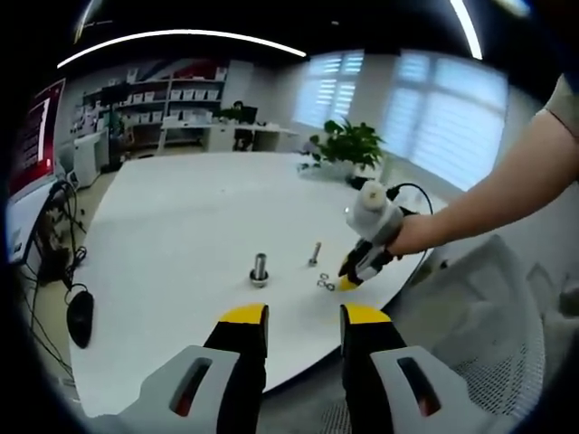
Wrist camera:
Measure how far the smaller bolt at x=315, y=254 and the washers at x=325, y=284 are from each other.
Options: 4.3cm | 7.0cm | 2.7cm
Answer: 7.0cm
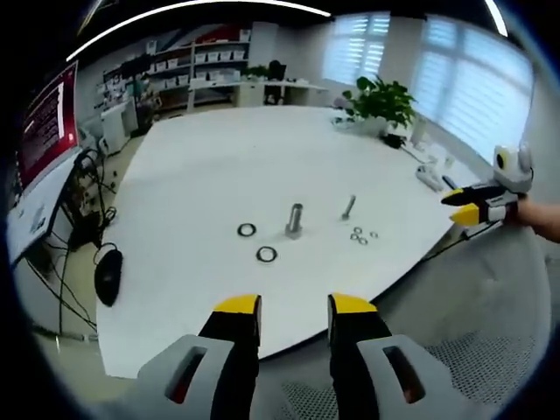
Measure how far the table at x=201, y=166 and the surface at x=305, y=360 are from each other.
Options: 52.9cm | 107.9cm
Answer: 52.9cm
